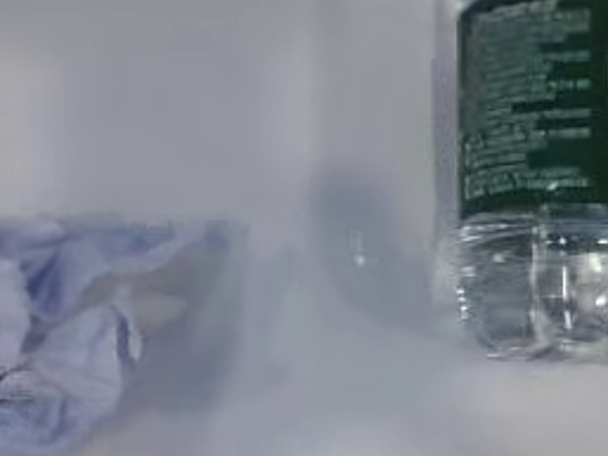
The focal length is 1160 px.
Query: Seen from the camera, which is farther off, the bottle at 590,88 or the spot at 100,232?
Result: the spot at 100,232
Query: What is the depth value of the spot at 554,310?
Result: 252 millimetres
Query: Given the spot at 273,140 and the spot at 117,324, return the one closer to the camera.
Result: the spot at 117,324
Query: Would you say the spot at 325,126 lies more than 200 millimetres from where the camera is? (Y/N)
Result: Y
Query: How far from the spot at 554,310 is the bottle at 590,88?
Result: 50 millimetres
